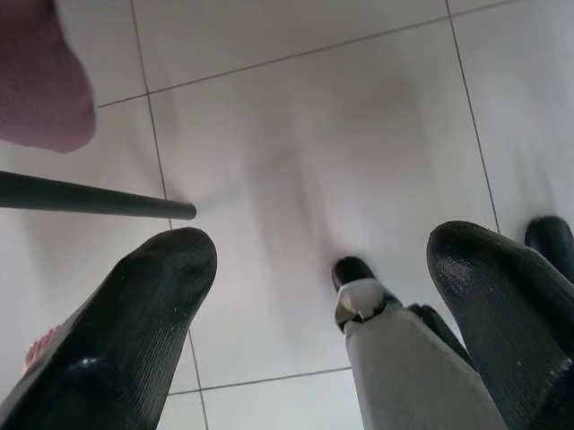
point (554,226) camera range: 0.605 metres.
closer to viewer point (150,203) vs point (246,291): Point (150,203).
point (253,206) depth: 0.691 metres.
